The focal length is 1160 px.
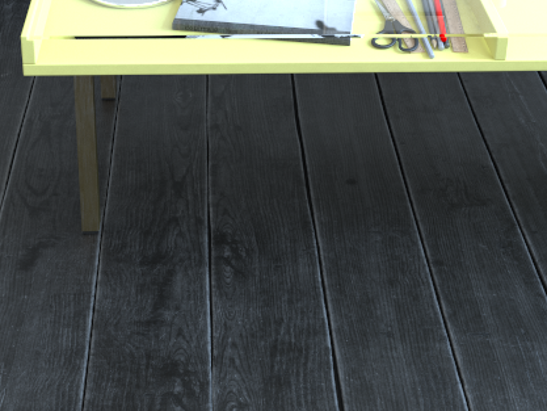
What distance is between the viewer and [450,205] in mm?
2018

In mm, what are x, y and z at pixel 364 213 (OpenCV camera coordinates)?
(154, 13, 1994)

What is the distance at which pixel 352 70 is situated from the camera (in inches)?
67.1

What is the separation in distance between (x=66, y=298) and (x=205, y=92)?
64cm

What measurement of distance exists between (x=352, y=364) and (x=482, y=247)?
356 mm

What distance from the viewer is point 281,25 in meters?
11.3

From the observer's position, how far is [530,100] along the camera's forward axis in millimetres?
2314

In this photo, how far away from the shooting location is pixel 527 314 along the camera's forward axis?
5.89ft

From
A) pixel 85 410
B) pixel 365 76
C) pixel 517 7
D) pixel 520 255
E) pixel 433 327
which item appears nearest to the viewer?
pixel 85 410

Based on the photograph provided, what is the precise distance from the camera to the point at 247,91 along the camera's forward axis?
2318mm

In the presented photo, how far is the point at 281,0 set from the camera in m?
11.4

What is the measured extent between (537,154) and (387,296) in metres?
0.51

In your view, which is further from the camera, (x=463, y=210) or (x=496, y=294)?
(x=463, y=210)

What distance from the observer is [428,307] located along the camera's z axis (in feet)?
5.92

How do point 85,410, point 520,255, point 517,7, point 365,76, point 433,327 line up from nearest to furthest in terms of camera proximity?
point 85,410 < point 433,327 < point 520,255 < point 365,76 < point 517,7

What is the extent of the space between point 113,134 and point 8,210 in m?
0.28

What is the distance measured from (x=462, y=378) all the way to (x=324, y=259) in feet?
1.04

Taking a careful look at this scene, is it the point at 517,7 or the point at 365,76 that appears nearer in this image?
the point at 365,76

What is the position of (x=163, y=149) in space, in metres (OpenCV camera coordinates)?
(-0.20, -0.10, 2.14)

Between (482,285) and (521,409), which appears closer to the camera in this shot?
(521,409)

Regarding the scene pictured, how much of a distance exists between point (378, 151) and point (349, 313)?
0.45 metres

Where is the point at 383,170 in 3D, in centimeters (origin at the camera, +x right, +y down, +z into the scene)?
(20, -6, 210)

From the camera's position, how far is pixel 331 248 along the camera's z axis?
191cm
